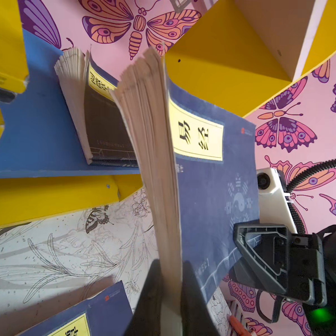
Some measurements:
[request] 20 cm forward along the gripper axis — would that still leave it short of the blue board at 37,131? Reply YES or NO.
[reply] NO
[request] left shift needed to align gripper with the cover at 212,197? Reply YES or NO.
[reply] NO
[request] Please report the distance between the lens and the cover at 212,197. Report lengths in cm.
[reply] About 14.9 cm
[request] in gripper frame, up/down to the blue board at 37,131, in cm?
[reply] Up: 3.0 cm
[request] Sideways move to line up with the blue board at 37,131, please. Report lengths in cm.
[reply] Left: 13.3 cm
